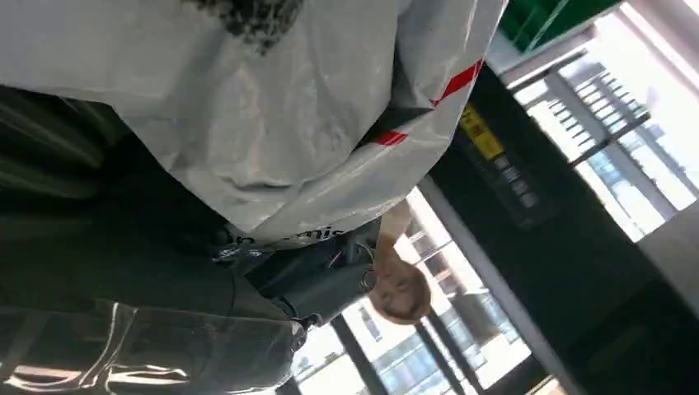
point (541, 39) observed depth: 22.7 inches
